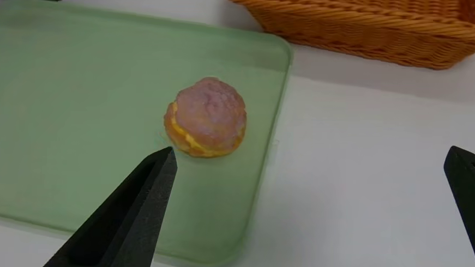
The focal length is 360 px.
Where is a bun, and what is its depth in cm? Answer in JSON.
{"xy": [205, 116], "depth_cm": 31.9}
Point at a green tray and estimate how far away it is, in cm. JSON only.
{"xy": [35, 111], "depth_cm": 38.3}
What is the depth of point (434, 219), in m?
0.330
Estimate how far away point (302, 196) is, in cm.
34.2
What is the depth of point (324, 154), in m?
0.359
